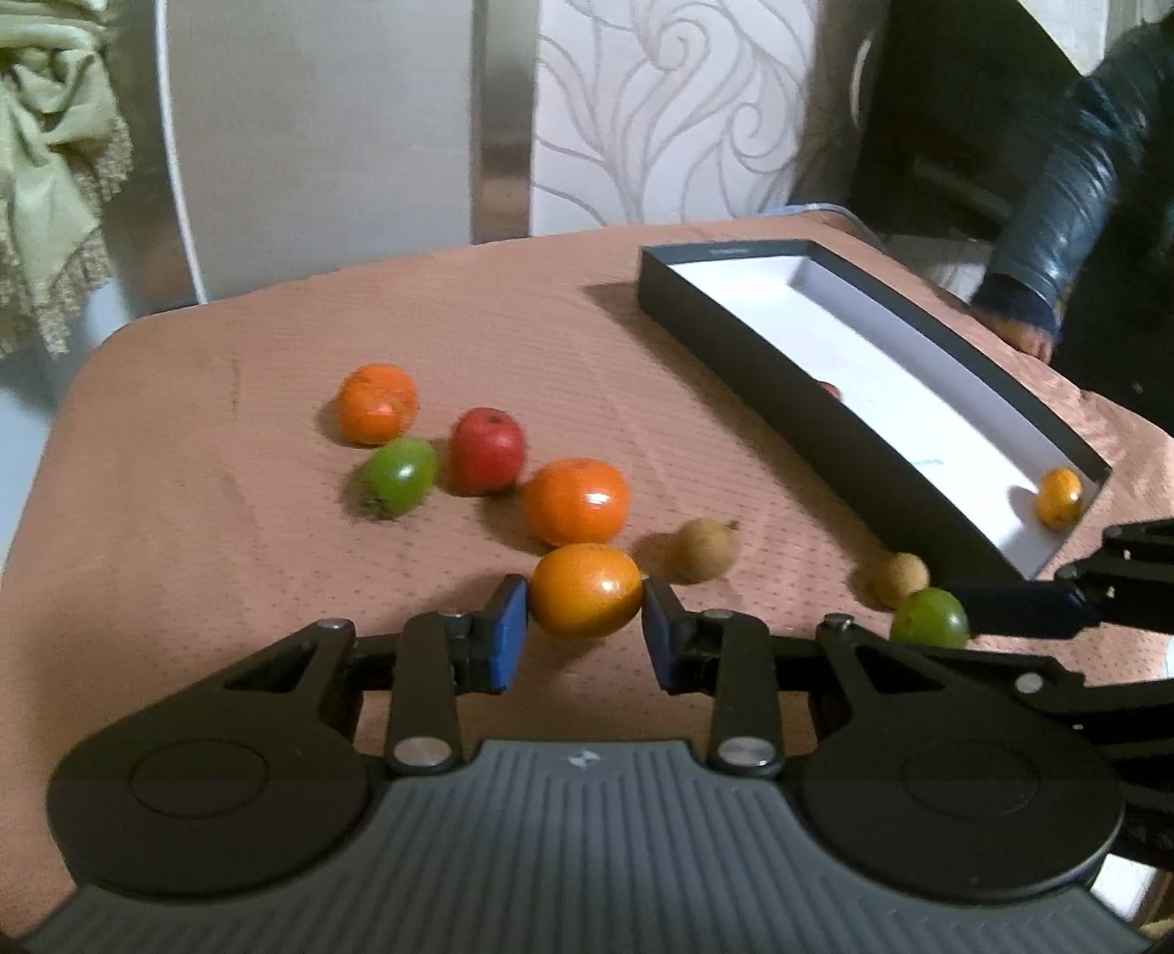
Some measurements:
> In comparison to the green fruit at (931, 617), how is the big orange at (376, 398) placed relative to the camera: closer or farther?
farther
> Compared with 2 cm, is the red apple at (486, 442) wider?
yep
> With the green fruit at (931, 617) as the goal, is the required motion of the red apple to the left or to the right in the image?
right
